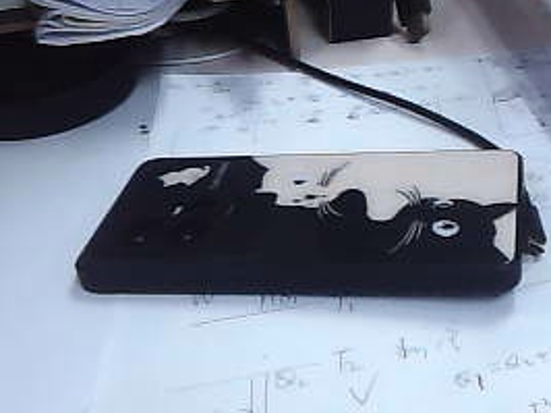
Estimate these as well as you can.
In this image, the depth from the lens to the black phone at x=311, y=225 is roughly 35.9 cm.
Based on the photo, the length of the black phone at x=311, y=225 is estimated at 16.5 cm.
